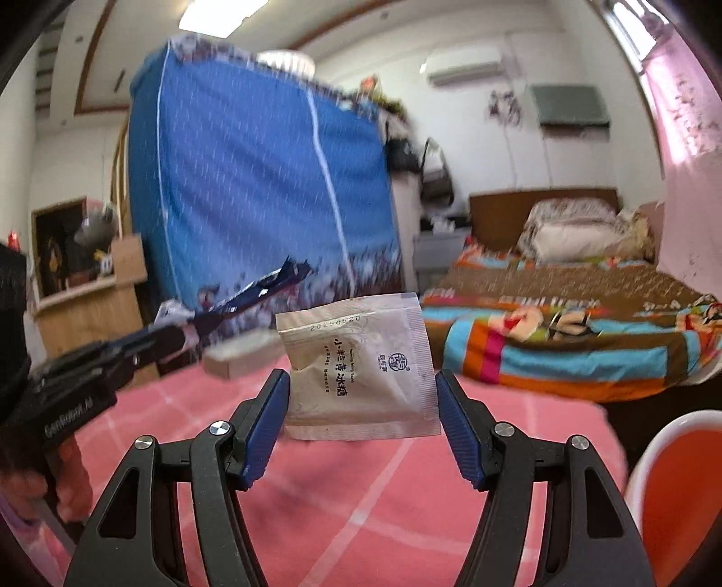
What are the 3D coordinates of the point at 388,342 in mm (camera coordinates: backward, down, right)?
(-114, 17, 13)

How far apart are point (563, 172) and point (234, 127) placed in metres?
2.46

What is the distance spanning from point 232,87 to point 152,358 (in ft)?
3.82

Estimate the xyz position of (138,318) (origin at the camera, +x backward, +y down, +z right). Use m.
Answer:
(-0.712, 0.056, -0.732)

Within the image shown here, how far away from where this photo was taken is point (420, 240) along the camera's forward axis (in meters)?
2.17

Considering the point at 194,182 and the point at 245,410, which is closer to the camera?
the point at 245,410

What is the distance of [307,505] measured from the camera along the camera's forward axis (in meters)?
0.15

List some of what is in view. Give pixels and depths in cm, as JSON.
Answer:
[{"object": "striped cover", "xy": [563, 334], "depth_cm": 48.6}]

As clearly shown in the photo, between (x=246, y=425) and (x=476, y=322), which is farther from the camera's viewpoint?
(x=476, y=322)

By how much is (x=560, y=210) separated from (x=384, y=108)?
5.721ft

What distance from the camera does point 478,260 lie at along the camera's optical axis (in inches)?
69.39

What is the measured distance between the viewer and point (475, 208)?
2191mm

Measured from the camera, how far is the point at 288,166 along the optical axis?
1041mm

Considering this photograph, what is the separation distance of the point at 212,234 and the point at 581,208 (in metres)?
2.16

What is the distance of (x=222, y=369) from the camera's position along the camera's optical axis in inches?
14.56

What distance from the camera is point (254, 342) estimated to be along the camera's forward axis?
0.43 m

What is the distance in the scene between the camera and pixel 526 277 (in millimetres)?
1242
